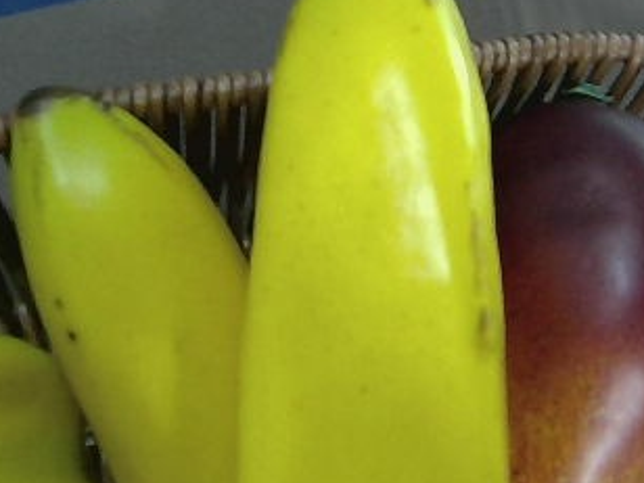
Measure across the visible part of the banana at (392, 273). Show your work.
Physical size ~ 3.4 cm
Opposite edges: (251, 273), (498, 273)
Size in pixels = 498 - 251 = 247 px
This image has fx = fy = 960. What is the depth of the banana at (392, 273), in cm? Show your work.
Depth = focal length * physical size / size in pixels = 960 * 3.4 / 247 = 13.2 cm
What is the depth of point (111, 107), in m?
0.172
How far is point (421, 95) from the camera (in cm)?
13.1
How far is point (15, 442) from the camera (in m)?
0.157
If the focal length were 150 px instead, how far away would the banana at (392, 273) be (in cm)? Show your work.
Depth = focal length * physical size / size in pixels = 150 * 3.4 / 247 = 2.1 cm
